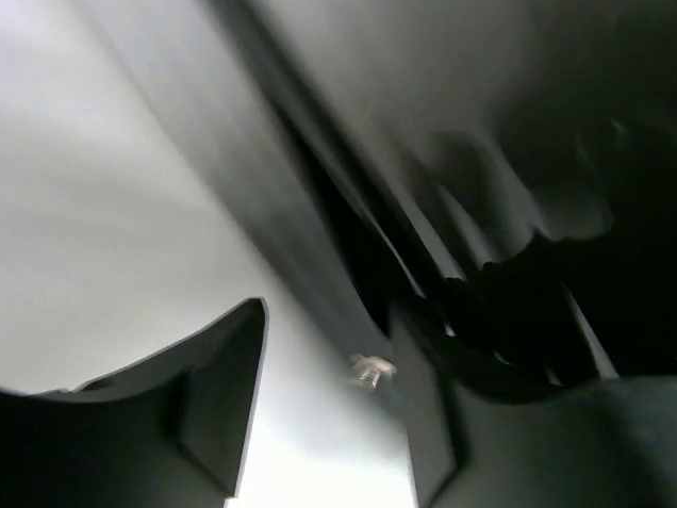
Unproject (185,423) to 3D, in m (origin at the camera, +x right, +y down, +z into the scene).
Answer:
(-0.027, 0.030, 0.073)

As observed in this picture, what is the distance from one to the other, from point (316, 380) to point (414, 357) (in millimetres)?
150

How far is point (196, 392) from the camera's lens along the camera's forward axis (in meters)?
0.08

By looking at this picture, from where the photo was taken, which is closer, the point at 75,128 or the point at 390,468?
the point at 75,128

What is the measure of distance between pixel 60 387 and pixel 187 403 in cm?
13.2

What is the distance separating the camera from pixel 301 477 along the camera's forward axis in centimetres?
21.8

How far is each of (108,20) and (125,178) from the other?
0.08 metres

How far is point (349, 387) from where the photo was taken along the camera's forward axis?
24.0 cm

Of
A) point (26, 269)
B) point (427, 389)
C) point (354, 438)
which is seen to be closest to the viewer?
point (427, 389)

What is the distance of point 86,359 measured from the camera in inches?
6.92

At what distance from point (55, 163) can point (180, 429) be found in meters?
0.16

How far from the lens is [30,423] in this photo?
4.2cm

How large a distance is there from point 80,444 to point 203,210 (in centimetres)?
17.6

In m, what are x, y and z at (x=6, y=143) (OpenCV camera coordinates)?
(-0.139, -0.046, 0.175)

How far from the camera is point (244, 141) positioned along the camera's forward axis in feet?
0.68

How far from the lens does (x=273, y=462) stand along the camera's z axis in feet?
0.69

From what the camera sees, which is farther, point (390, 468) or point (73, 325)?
point (390, 468)

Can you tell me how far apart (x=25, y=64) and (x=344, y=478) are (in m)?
0.26

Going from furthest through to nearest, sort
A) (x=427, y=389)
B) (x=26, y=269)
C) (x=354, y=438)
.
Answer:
1. (x=354, y=438)
2. (x=26, y=269)
3. (x=427, y=389)

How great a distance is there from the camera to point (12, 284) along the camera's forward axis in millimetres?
167

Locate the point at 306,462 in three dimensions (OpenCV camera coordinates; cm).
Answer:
(-1.7, 11.2, 22.1)

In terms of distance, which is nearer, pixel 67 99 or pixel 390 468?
pixel 67 99

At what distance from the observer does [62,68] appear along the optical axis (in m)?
0.19
